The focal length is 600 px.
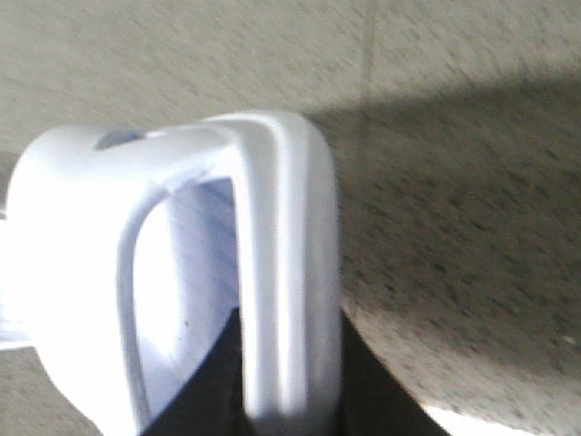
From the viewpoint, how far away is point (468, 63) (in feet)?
0.84

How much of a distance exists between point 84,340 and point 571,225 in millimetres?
170

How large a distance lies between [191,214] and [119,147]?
0.03m

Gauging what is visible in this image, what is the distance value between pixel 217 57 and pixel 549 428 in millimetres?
276

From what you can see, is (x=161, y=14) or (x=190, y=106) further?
(x=161, y=14)

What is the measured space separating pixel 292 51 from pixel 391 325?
160 mm

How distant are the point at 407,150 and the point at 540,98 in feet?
0.20

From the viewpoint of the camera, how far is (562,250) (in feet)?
0.73

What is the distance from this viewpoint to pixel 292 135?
0.10 metres

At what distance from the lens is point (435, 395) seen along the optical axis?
25.0 cm

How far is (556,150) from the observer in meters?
0.23

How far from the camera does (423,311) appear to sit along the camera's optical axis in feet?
0.85

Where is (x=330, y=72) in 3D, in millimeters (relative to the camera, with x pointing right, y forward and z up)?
(21, 311, 76)

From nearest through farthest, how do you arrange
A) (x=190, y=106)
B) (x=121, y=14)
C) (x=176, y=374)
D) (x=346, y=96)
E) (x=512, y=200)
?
1. (x=176, y=374)
2. (x=512, y=200)
3. (x=346, y=96)
4. (x=190, y=106)
5. (x=121, y=14)

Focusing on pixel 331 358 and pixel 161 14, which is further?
pixel 161 14

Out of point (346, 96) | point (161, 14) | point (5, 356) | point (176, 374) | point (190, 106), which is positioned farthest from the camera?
point (5, 356)

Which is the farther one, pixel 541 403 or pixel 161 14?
pixel 161 14

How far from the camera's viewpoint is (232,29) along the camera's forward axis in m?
0.37

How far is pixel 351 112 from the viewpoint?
29.8 cm

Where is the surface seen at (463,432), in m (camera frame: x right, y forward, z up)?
(0.067, 0.240, -0.083)

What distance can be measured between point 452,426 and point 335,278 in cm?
17.3

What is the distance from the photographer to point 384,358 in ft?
0.88

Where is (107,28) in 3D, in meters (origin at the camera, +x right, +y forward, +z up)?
(-0.150, 0.483, 0.155)
